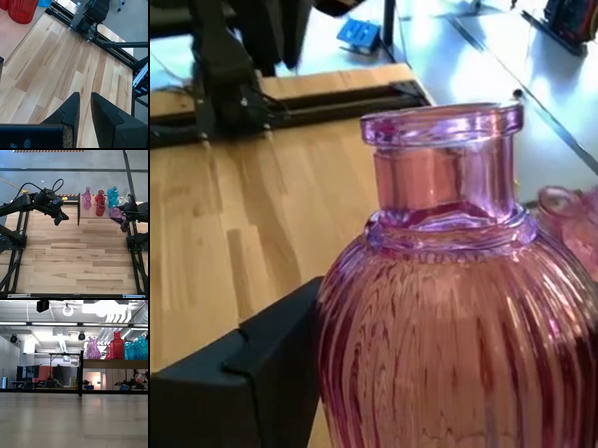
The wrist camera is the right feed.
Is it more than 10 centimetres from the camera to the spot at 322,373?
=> no
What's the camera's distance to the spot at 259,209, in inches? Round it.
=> about 26 inches
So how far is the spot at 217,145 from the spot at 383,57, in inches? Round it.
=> about 86 inches
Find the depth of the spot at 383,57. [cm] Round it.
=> about 267 centimetres
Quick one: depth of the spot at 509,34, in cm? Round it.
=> about 306 centimetres
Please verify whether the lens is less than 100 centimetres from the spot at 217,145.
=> yes
